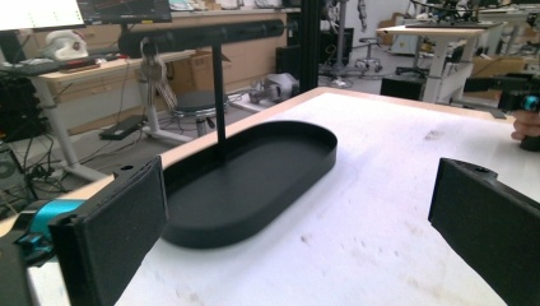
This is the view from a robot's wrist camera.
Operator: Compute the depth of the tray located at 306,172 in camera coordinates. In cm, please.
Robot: 33.7
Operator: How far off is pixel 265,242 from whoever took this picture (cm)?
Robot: 27.6
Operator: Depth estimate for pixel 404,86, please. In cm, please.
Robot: 205.2
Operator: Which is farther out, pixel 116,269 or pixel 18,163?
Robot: pixel 18,163
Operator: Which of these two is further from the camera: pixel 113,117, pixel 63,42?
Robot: pixel 113,117
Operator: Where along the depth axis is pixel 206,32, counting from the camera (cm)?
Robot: 31.6
